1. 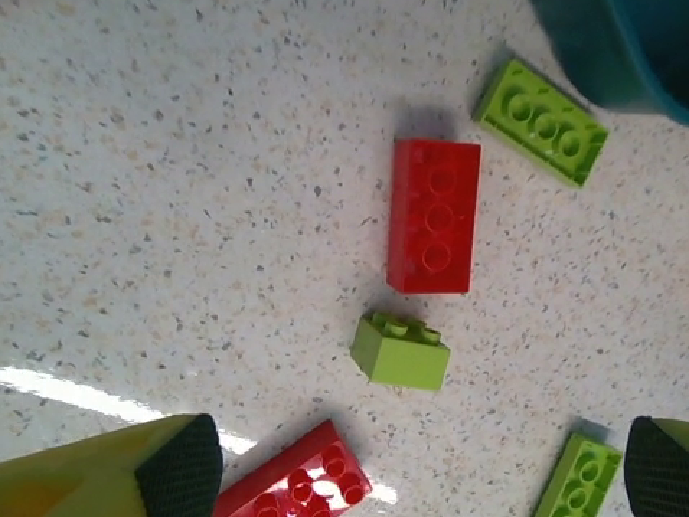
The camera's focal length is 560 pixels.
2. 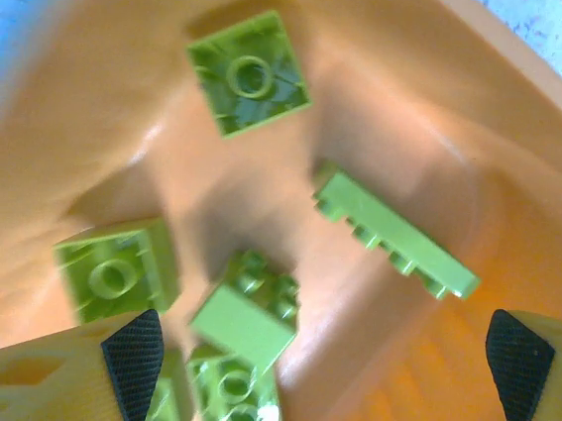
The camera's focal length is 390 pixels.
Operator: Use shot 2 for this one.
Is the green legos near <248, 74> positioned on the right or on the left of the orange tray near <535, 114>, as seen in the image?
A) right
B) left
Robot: B)
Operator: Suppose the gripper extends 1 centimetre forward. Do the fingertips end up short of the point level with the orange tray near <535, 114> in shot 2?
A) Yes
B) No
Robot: A)
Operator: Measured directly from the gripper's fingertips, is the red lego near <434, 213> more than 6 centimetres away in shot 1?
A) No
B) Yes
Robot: B)
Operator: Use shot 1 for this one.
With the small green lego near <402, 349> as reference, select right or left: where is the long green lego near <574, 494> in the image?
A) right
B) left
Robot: A)
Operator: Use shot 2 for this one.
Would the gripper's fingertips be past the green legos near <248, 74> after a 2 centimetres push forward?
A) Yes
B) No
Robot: B)
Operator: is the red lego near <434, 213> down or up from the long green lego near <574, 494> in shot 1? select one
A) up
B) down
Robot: A)
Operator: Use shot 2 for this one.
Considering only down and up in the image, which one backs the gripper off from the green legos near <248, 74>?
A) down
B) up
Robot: A)
